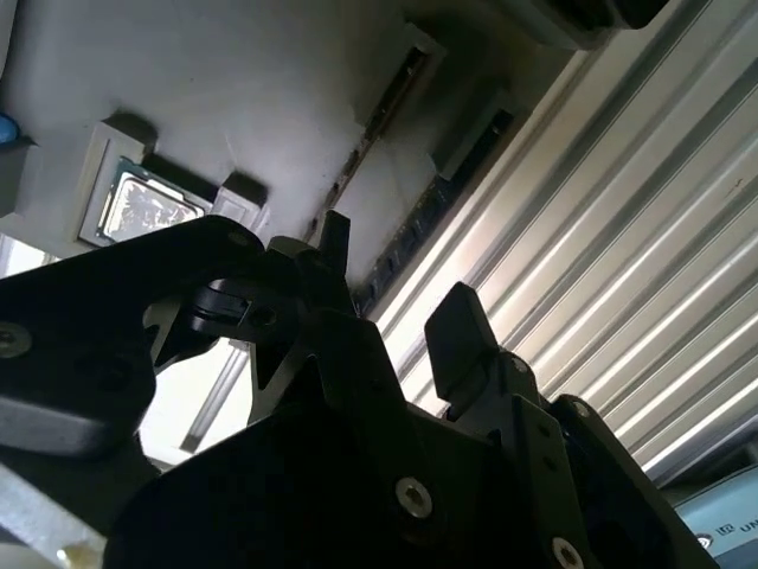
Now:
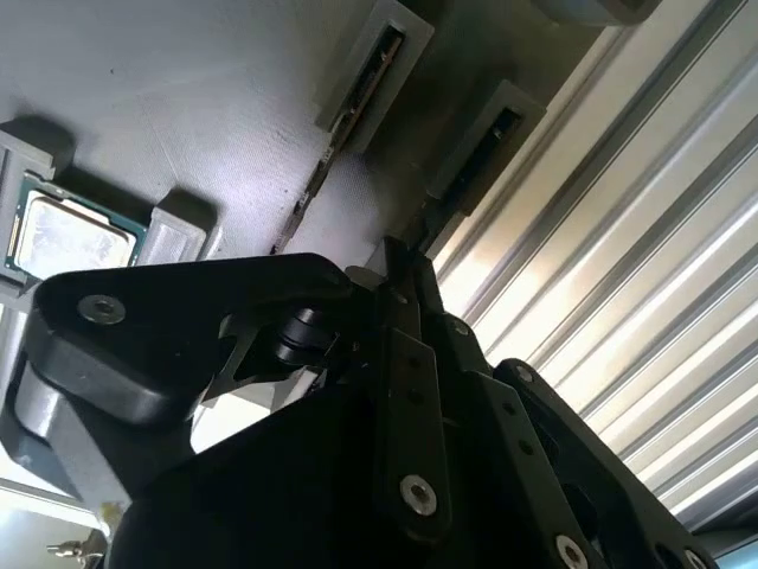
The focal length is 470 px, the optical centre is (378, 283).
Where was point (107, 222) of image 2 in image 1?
[181, 198]
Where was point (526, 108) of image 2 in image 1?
[517, 110]
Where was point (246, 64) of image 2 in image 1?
[298, 74]
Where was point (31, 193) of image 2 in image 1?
[124, 174]
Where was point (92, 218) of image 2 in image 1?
[170, 195]
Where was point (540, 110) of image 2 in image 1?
[528, 112]
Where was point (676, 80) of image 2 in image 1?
[638, 89]
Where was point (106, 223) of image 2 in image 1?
[180, 199]
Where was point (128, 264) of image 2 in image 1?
hidden
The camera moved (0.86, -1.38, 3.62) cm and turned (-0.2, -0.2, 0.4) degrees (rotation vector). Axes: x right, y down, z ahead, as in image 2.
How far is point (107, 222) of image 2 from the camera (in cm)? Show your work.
In image 1: (181, 198)
Lens distortion: small
Without the rotation = (181, 198) rotated by (0.2, 0.2, -0.4) degrees = (182, 198)
Shift in x = 182 − 107 = 75 px
Pixels from centre = 182 − 378 = -196 px
Depth = (focal length × move right − pixels from centre × move ahead) / shift = (470 × 0.86 − (-196) × 3.62) / 75 = (404.2 − (-709.52)) / 75 = 1113.72 / 75 = 14.8 cm
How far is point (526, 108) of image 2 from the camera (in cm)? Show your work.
In image 1: (517, 110)
Lens distortion: small
Without the rotation = (517, 110) rotated by (0.2, 0.2, -0.4) degrees = (518, 107)
Shift in x = 518 − 526 = -8 px, too small to triangulate
Estimated depth ≈ 12.0 cm
